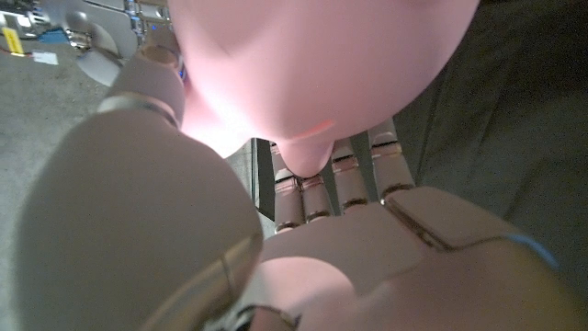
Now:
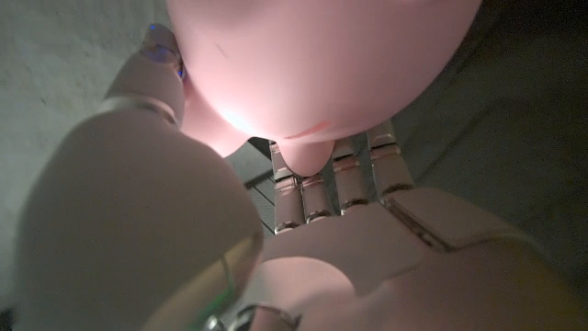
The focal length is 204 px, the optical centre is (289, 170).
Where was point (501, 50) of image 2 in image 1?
[530, 110]
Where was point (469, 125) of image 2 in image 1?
[529, 185]
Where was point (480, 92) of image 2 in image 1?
[525, 151]
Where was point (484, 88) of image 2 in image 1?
[529, 147]
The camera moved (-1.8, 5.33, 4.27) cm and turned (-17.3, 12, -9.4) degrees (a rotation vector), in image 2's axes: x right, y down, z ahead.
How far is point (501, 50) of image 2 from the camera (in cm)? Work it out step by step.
In image 1: (530, 110)
Lens distortion: small, but non-square pixels can throw off triangulation
Estimated depth ≈ 39.8 cm
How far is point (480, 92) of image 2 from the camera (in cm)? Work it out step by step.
In image 1: (525, 151)
Lens distortion: small, but non-square pixels can throw off triangulation
Estimated depth ≈ 43.3 cm
